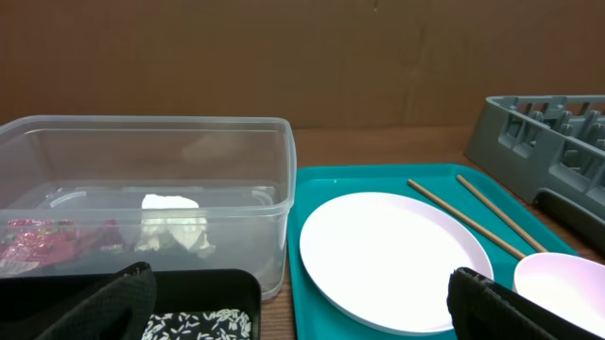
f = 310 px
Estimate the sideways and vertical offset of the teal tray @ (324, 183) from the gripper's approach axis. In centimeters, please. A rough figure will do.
3 centimetres to the right; 14 centimetres down
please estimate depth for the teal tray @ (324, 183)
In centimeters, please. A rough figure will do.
44 centimetres
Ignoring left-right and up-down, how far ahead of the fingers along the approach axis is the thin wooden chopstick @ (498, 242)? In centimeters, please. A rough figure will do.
20 centimetres
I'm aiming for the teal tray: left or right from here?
Right
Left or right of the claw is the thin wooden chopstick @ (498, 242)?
Right
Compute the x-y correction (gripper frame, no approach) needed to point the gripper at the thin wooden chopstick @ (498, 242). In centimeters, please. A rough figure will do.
22 centimetres to the right; 15 centimetres down
